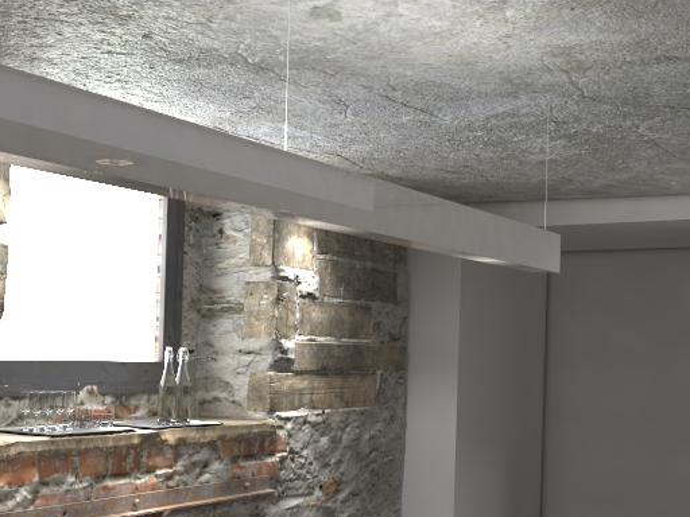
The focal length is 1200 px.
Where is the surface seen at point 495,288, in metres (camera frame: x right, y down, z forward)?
(0.81, 0.17, 6.58)

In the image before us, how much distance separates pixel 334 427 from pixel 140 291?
3.95 feet

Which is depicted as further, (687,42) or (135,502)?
(135,502)

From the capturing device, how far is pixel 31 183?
4320 mm

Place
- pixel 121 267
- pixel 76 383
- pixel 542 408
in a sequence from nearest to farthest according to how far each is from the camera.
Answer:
pixel 76 383, pixel 121 267, pixel 542 408

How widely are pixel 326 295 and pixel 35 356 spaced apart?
5.20ft

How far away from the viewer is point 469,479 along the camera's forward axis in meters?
6.25

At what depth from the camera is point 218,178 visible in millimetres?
1973

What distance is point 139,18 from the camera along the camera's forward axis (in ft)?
9.28

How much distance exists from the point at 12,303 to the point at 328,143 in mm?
1297

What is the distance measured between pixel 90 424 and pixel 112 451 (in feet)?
0.44

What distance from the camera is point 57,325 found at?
442cm

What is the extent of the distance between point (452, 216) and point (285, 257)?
7.77 ft

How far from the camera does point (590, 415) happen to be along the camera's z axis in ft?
23.5

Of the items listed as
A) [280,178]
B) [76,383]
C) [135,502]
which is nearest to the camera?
[280,178]

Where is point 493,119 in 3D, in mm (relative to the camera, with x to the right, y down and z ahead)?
(480, -449, 3969)

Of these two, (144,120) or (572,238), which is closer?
(144,120)

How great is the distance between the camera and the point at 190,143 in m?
1.90

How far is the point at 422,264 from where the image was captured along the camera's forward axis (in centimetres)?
625

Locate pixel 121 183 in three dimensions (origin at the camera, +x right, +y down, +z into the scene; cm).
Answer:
(-34, -11, 181)

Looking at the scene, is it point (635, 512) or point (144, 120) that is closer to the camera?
point (144, 120)

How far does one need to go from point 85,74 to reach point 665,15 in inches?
62.9

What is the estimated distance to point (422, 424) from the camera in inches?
243
